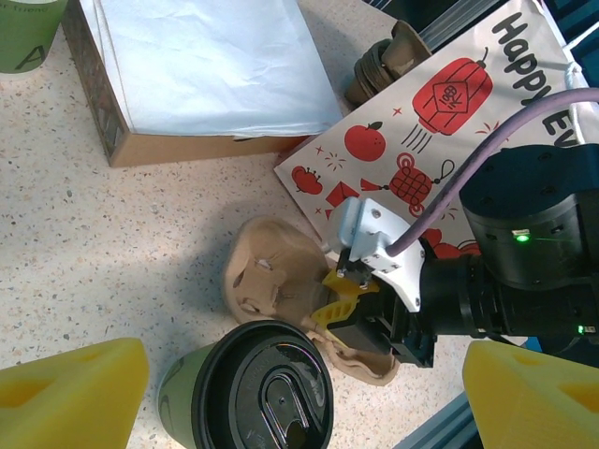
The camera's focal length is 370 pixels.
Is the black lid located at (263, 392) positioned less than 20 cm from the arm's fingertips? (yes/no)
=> yes
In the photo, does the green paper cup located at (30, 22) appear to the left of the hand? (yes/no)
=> yes
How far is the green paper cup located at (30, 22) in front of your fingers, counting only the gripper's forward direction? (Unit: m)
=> Only counting the approach direction, the green paper cup located at (30, 22) is forward of the fingertip plane by 0.189 m.
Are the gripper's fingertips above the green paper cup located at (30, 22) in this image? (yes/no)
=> No.
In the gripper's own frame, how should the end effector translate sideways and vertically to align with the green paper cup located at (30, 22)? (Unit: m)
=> To center the green paper cup located at (30, 22) on the tool axis, the gripper moves 0.174 m to the left and 0.082 m up.
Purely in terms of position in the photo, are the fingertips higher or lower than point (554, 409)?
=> In the photo, the fingertips appear higher than point (554, 409).
